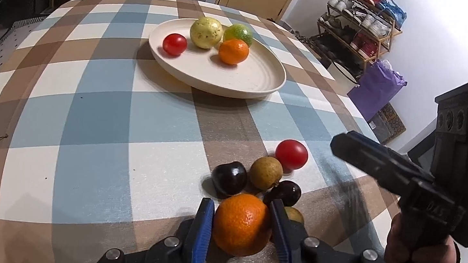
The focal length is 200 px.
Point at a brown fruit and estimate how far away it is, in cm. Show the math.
Position in the image: (266, 173)
Endpoints: (251, 184), (279, 161)
Size in the image = √((279 - 251)² + (184 - 161)²) = 36 px
Actual size ≈ 3.3 cm
Distance from the camera = focal length × actual size / size in the image = 200 × 3.3 / 36 = 18.3 cm
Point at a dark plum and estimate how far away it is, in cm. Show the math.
Position in the image: (230, 177)
Endpoints: (214, 184), (246, 172)
Size in the image = √((246 - 214)² + (184 - 172)²) = 34 px
Actual size ≈ 3.0 cm
Distance from the camera = focal length × actual size / size in the image = 200 × 3.0 / 34 = 17.6 cm
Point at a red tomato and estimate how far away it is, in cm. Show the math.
Position in the image: (291, 153)
Endpoints: (283, 140), (299, 168)
Size in the image = √((299 - 283)² + (168 - 140)²) = 32 px
Actual size ≈ 3.6 cm
Distance from the camera = focal length × actual size / size in the image = 200 × 3.6 / 32 = 22.5 cm
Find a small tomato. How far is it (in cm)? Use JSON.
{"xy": [174, 44], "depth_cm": 23.9}
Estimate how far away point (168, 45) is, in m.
0.237
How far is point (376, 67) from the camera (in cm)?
123.9
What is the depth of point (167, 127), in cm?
19.3
